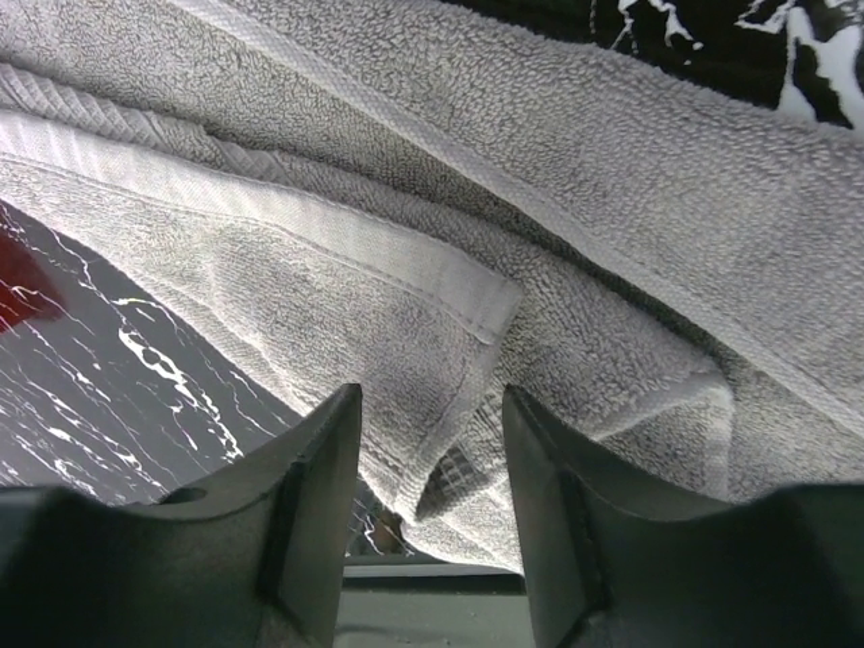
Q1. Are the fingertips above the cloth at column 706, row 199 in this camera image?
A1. no

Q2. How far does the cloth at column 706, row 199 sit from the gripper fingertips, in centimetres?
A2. 8.4 cm

